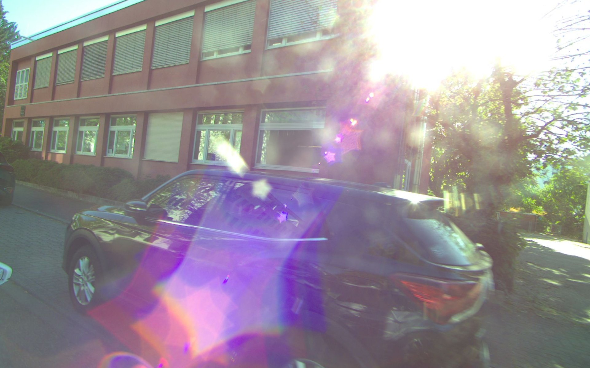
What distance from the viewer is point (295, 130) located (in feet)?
30.1

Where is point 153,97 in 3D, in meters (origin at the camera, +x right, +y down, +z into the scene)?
(-5.70, -3.66, 12.14)

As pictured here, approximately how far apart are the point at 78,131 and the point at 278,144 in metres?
12.8

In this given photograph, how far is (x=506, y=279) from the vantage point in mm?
5602

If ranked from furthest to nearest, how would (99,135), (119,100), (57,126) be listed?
(57,126) → (99,135) → (119,100)

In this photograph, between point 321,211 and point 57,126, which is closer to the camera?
point 321,211

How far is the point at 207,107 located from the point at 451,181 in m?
9.58

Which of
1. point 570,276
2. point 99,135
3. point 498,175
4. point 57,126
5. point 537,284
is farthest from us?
point 57,126

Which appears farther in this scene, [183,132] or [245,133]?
[183,132]

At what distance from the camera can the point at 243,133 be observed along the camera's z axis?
986 cm

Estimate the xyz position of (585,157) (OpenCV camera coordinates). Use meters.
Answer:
(7.69, -0.90, 8.06)

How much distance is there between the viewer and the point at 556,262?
37.7ft

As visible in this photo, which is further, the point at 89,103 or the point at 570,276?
the point at 89,103

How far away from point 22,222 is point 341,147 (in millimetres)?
7839

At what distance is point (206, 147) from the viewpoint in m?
11.0

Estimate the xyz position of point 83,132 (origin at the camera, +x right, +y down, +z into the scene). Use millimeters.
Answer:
(-10980, -2945, 15649)

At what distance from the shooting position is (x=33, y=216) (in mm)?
7830

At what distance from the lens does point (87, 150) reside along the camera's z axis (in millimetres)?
16636

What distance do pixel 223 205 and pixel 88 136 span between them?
18.2m

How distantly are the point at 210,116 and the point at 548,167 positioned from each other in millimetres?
11735

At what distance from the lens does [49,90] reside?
58.1ft

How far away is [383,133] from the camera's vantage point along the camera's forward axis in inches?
375

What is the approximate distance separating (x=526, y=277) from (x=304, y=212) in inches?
290
